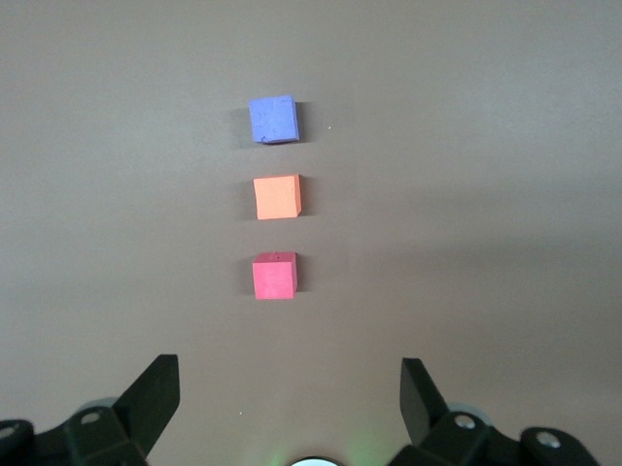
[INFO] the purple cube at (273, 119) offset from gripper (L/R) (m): left 0.05
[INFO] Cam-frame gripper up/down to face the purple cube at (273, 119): up
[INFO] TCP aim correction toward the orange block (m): left 0.04 and up 0.09
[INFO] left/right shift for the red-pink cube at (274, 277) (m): left 0.05
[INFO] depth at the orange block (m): 0.55
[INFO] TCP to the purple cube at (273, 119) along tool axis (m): 0.39
